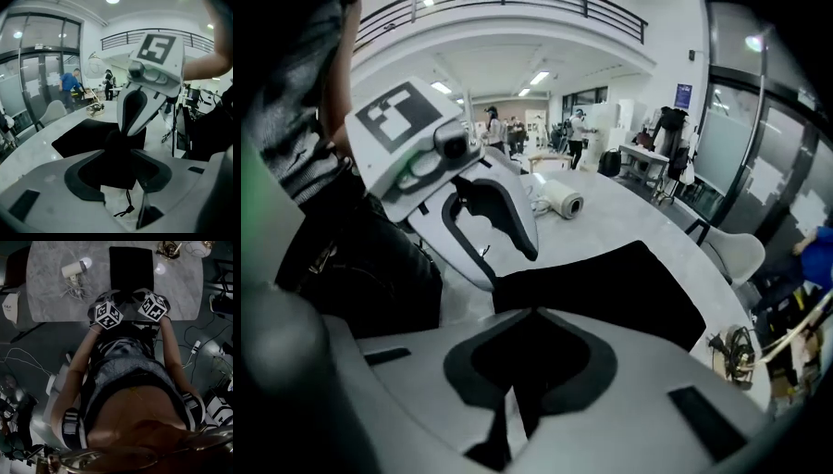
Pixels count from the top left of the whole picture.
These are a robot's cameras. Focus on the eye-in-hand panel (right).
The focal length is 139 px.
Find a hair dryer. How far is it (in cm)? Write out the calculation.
Location: (561, 202)
Opposite edges: (553, 209), (569, 186)
Size in the image = sqrt((569 - 553)^2 + (209 - 186)^2) = 28 px
Real size: about 7.2 cm
Depth = focal length * real size / size in the image = 139 * 7.2 / 28 = 35.7 cm
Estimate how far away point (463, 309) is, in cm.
20.6
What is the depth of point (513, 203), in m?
0.127
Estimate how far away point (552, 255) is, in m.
0.286
